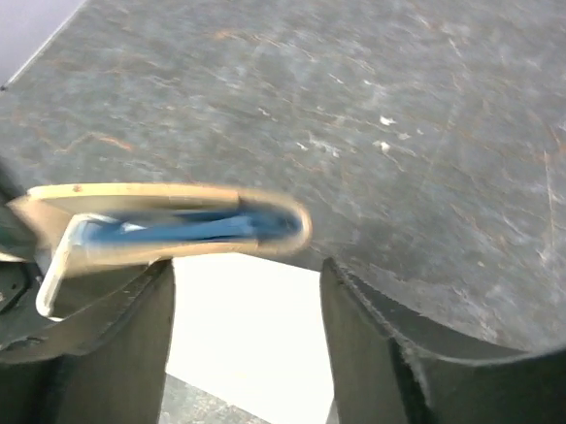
Operator: What's nearer the camera in this picture, the spot at x=135, y=334 or the spot at x=338, y=160?
Robot: The spot at x=135, y=334 is closest.
Operator: Tell me how far into the scene the spot at x=564, y=315 sits, measured from the camera.
Robot: Looks like 28.3 cm.
Operator: Which of these two is further from the camera: the spot at x=152, y=56, the spot at x=283, y=337?
Robot: The spot at x=152, y=56 is the farther one.
